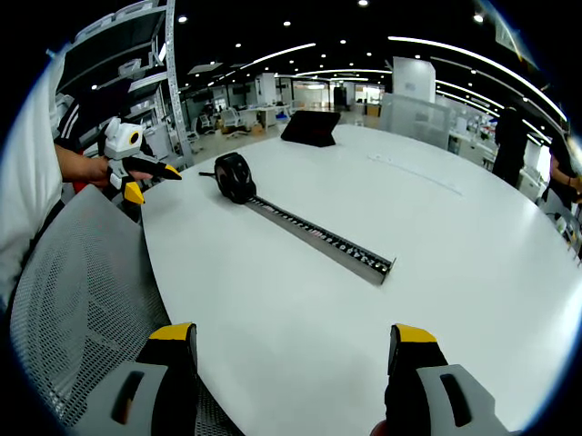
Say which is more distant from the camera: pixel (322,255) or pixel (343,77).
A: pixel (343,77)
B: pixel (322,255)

A

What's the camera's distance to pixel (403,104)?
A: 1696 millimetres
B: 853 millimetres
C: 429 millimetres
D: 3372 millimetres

B

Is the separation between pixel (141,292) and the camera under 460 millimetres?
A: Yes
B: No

A

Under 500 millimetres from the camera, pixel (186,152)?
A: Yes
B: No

B

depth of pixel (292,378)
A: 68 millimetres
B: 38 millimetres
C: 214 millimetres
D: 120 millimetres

D

